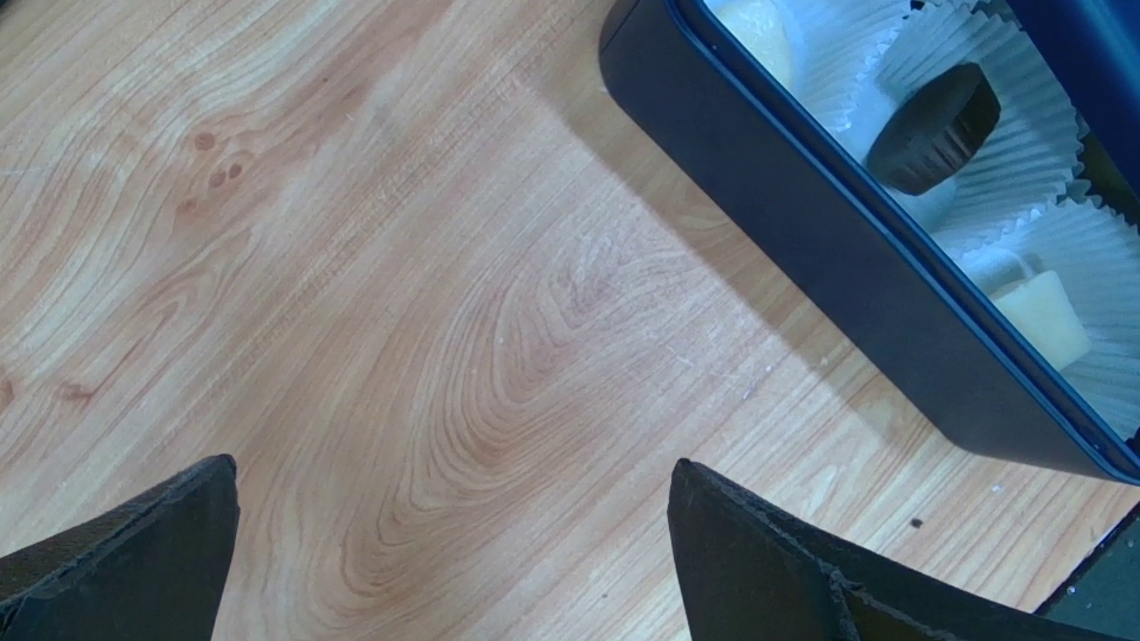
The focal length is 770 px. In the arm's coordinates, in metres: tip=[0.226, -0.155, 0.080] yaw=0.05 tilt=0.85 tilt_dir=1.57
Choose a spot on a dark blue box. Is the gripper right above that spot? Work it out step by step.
Dark blue box: at (685, 76)
Going straight down, the gripper lands at: (439, 441)
Error right in the image ≈ 0.057 m
Error up in the image ≈ 0.091 m
Image right, in the arm's axes = (cos(yaw), sin(yaw)) = (cos(0.05), sin(0.05)) = (0.999, 0.050)
Image up, in the arm's axes = (-sin(yaw), cos(yaw)) = (-0.050, 0.999)
Move = error right * image right + error up * image up = 0.057 * (0.999, 0.050) + 0.091 * (-0.050, 0.999) = (0.052, 0.094) m
Goal = tip + move = (0.226, -0.155) + (0.052, 0.094) = (0.278, -0.061) m
Distance to move = sqrt(0.052^2 + 0.094^2) = 0.107 m
Lined up (within 0.02 m)? 0.107 >= 0.02, so no
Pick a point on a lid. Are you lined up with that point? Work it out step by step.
Lid: at (1106, 5)
Going straight down, the gripper lands at: (439, 441)
Error right in the image ≈ 0.135 m
Error up in the image ≈ 0.097 m
Image right, in the arm's axes = (cos(yaw), sin(yaw)) = (cos(0.05), sin(0.05)) = (0.999, 0.050)
Image up, in the arm's axes = (-sin(yaw), cos(yaw)) = (-0.050, 0.999)
Move = error right * image right + error up * image up = 0.135 * (0.999, 0.050) + 0.097 * (-0.050, 0.999) = (0.130, 0.104) m
Goal = tip + move = (0.226, -0.155) + (0.130, 0.104) = (0.356, -0.051) m
Distance to move = sqrt(0.130^2 + 0.104^2) = 0.166 m
Lined up (within 0.02 m)? 0.166 >= 0.02, so no
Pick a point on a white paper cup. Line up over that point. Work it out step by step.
White paper cup: at (1080, 242)
Going straight down, the gripper lands at: (439, 441)
Error right in the image ≈ 0.176 m
Error up in the image ≈ 0.057 m
Image right, in the arm's axes = (cos(yaw), sin(yaw)) = (cos(0.05), sin(0.05)) = (0.999, 0.050)
Image up, in the arm's axes = (-sin(yaw), cos(yaw)) = (-0.050, 0.999)
Move = error right * image right + error up * image up = 0.176 * (0.999, 0.050) + 0.057 * (-0.050, 0.999) = (0.173, 0.066) m
Goal = tip + move = (0.226, -0.155) + (0.173, 0.066) = (0.399, -0.089) m
Distance to move = sqrt(0.173^2 + 0.066^2) = 0.185 m
Already lined up (within 0.02 m)? 0.185 >= 0.02, so no
